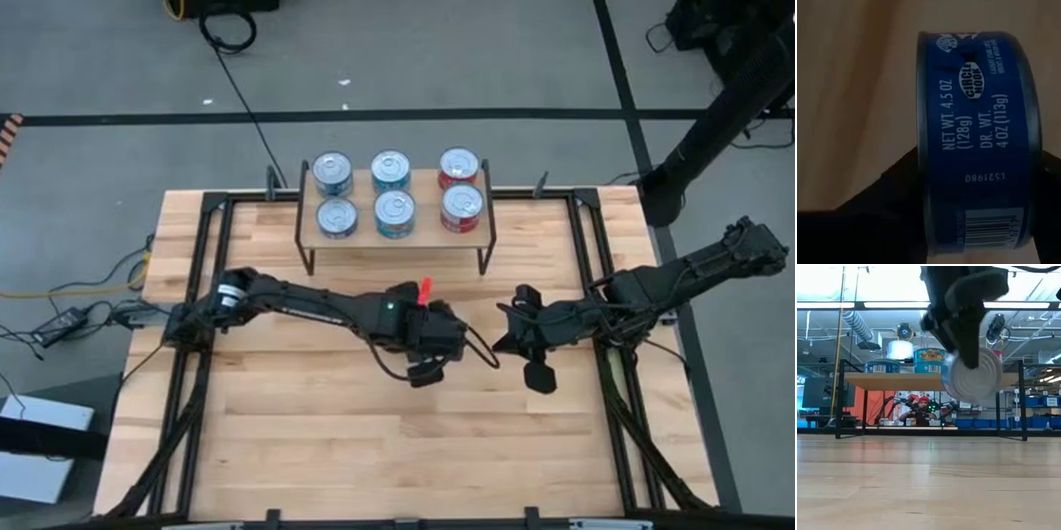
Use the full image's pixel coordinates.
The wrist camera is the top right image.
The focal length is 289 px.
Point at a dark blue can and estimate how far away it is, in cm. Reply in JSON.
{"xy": [977, 136], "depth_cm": 7.7}
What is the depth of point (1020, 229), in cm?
8.4
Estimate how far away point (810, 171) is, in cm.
25.6
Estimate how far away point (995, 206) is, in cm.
7.9
